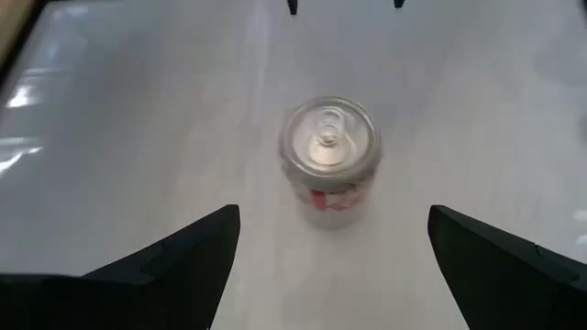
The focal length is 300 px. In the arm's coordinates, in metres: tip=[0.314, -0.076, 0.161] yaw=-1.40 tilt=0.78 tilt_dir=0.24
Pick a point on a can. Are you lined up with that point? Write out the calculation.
Can: pixel (315, 169)
Where the gripper would land if lowered vertically: (323, 267)
Error right in the image ≈ -0.004 m
Error up in the image ≈ 0.052 m
Image right, in the arm's axes = (cos(yaw), sin(yaw)) = (cos(-1.40), sin(-1.40)) = (0.170, -0.985)
Image up, in the arm's axes = (-sin(yaw), cos(yaw)) = (0.985, 0.170)
Move = error right × image right + error up × image up = -0.004 × (0.170, -0.985) + 0.052 × (0.985, 0.170) = (0.051, 0.013) m
New position = tip + move = (0.314, -0.076) + (0.051, 0.013) = (0.365, -0.063) m
Length of the move = √(0.051² + 0.013²) = 0.053 m
Lined up (within 0.02 m)? 0.053 ≥ 0.02, so no
